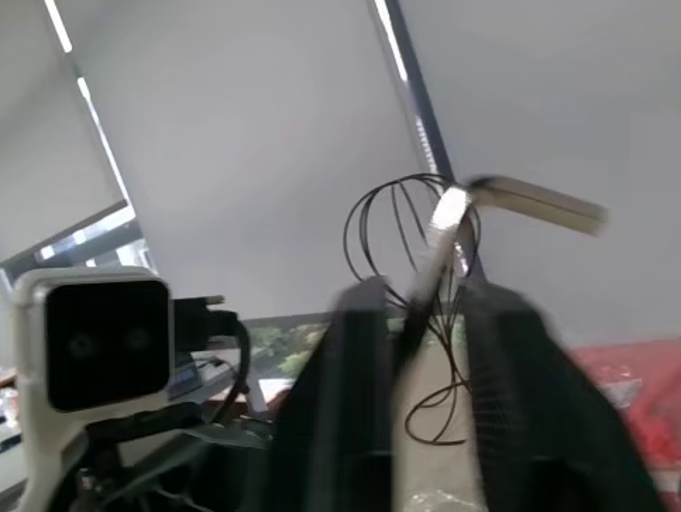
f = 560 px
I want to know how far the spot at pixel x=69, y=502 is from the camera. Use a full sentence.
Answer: Seen from the camera, the spot at pixel x=69, y=502 lies at a depth of 15.6 centimetres.
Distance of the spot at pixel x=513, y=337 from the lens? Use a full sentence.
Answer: The spot at pixel x=513, y=337 lies at roughly 7.8 centimetres from the camera.
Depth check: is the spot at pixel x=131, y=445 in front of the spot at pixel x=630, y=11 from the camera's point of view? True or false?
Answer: True
